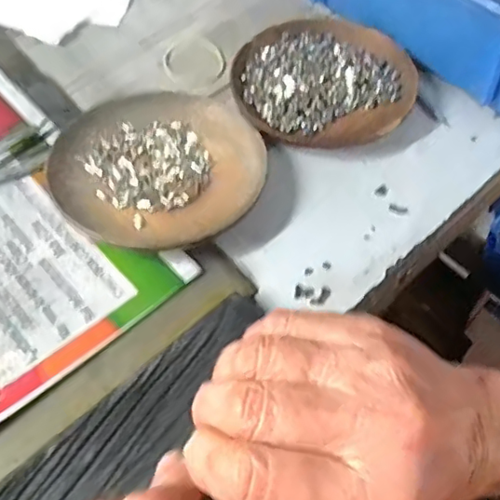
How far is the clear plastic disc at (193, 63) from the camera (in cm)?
38.8
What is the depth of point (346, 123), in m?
0.355
